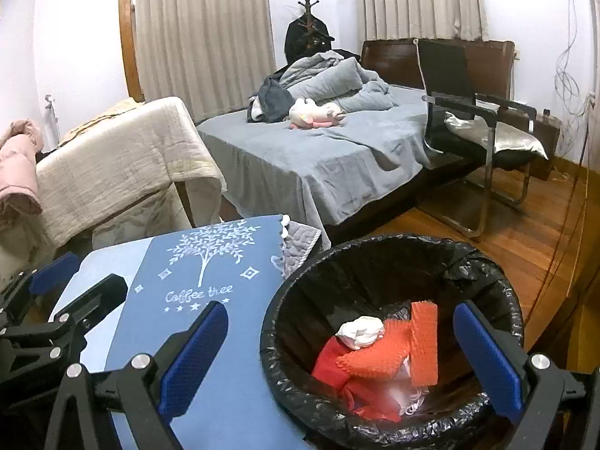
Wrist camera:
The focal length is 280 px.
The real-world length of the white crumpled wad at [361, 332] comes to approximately 71 millimetres.
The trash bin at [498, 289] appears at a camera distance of 328 millimetres.
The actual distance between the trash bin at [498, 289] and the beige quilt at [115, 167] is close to 987 millimetres.
